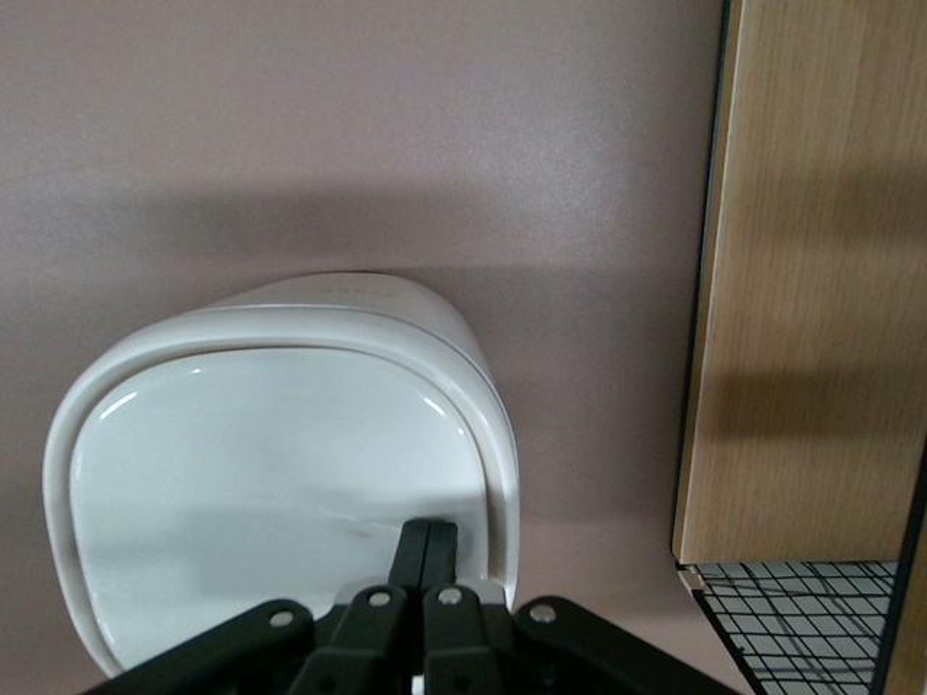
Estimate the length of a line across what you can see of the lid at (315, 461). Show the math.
Real span ≈ 12.7 cm
Edge pixels: (48, 512), (507, 426)
Span in the image = √((507 − 48)² + (512 − 426)²) = 467 px
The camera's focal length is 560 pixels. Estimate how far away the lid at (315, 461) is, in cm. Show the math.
Distance from the camera = focal length × real span / span in the image = 560 × 12.7 / 467 = 15.2 cm
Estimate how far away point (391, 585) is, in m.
0.116
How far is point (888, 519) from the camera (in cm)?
30.0
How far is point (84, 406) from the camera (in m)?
0.144
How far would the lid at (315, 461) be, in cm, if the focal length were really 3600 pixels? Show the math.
Distance from the camera = focal length × real span / span in the image = 3600 × 12.7 / 467 = 97.9 cm
